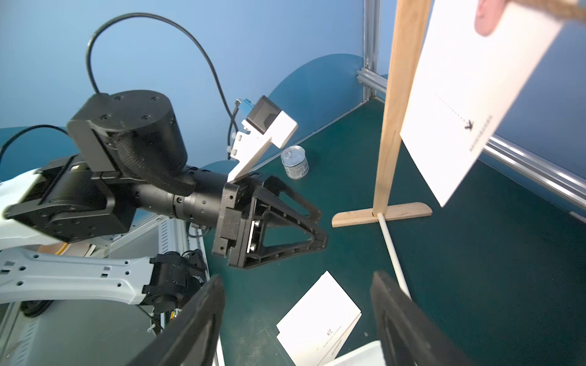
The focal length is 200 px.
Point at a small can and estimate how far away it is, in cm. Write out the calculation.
Position in the image: (294, 162)
Edges: (283, 165), (307, 159)
Span in the image = sqrt((307 - 283)^2 + (165 - 159)^2) = 25 px
Actual span ≈ 7.0 cm
Depth = focal length * actual span / span in the image = 200 * 7.0 / 25 = 56.0 cm
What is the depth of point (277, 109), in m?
0.21
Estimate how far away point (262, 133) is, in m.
0.21
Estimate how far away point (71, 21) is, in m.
0.35
